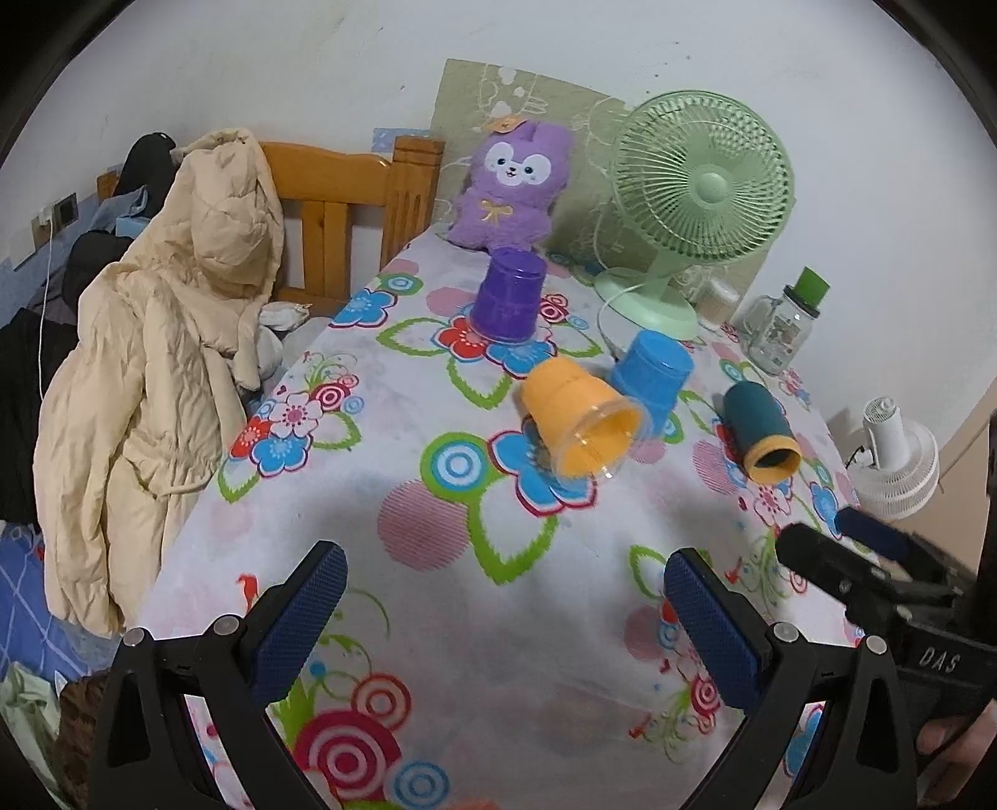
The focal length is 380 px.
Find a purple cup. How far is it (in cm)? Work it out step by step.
Position in the image: (508, 303)
Edges: (479, 289), (540, 301)
Size in pixels = √((540 - 479)² + (301 - 289)²) = 62 px
Real size ≈ 5.7 cm
Distance = focal length × real size / size in pixels = 380 × 5.7 / 62 = 34.9 cm
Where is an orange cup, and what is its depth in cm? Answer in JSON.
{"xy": [577, 418], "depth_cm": 23.3}
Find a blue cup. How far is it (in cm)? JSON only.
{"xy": [652, 374], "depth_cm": 27.9}
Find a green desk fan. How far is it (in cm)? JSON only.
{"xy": [698, 181], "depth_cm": 29.0}
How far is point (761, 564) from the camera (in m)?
0.262
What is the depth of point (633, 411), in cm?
24.7
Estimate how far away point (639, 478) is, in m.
0.292
